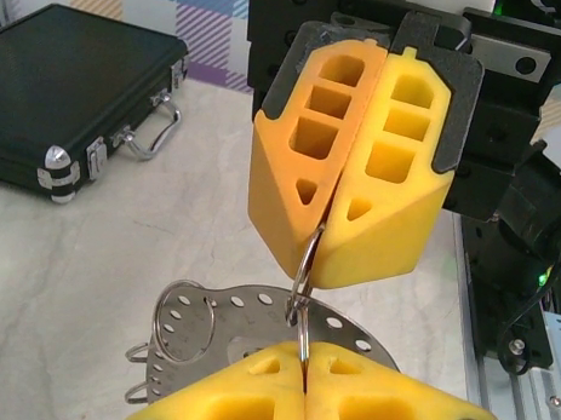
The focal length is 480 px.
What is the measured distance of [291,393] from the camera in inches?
2.84

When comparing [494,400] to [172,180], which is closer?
[494,400]

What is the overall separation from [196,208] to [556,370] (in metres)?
0.376

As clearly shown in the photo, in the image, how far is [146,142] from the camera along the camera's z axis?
56.8 cm

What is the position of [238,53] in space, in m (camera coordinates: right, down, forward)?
(-0.066, -0.246, 0.743)

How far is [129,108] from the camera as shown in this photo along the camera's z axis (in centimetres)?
53.2

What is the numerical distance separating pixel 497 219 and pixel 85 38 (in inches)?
20.88

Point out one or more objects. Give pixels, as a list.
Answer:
- ring [307, 263]

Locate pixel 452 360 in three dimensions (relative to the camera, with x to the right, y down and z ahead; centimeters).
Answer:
(15.1, 13.2, 41.5)

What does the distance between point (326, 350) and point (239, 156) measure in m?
0.506

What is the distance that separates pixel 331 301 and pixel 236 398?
0.376 meters

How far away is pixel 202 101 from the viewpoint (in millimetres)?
659

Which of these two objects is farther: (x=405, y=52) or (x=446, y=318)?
(x=446, y=318)

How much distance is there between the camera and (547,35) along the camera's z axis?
139mm

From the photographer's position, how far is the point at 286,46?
15.8cm

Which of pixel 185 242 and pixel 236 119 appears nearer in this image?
pixel 185 242

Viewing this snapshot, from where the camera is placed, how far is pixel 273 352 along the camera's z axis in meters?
0.086

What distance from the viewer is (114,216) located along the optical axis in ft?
1.569
